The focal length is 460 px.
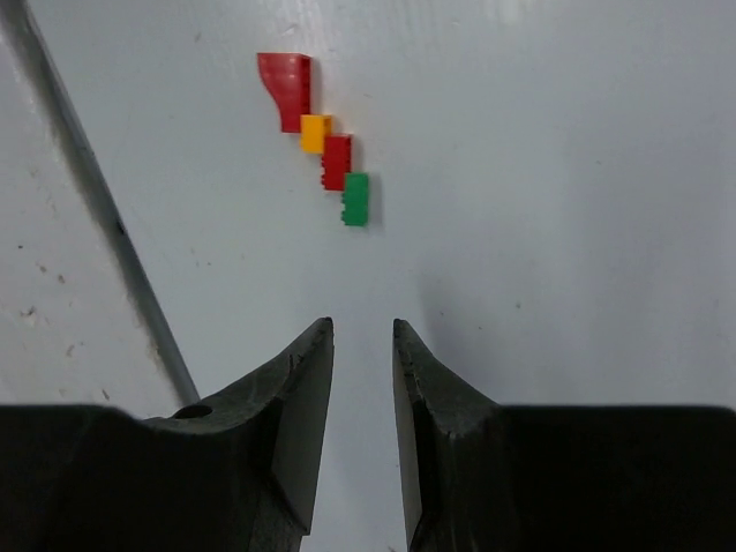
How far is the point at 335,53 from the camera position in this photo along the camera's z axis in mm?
196

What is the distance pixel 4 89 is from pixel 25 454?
266 millimetres

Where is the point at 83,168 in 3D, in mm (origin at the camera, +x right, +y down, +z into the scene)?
(-149, -56, 237)

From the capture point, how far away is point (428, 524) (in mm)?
69

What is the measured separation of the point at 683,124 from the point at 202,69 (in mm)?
212

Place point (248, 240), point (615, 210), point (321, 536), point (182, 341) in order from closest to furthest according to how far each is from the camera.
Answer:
point (615, 210), point (248, 240), point (182, 341), point (321, 536)

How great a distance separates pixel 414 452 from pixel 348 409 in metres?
0.197

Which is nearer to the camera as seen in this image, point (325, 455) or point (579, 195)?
point (579, 195)

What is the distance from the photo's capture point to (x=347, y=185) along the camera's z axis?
7.95 inches

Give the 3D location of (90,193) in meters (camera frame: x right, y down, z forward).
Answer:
(-0.147, -0.044, 0.241)

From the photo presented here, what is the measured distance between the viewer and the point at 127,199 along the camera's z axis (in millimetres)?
240

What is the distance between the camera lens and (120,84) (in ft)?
0.715

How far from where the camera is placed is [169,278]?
0.253 m

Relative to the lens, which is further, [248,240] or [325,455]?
[325,455]

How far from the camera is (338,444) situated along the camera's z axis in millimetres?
276

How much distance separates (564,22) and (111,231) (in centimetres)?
24.3

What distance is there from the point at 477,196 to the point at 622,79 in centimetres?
7.5

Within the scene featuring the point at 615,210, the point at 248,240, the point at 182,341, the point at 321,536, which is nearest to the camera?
the point at 615,210

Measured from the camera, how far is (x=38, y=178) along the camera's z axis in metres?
0.238

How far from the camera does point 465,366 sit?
24.2 centimetres

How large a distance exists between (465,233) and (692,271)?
0.106 meters

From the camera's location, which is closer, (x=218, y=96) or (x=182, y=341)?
(x=218, y=96)

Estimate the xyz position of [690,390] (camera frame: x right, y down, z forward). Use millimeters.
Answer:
(164, 58, 225)
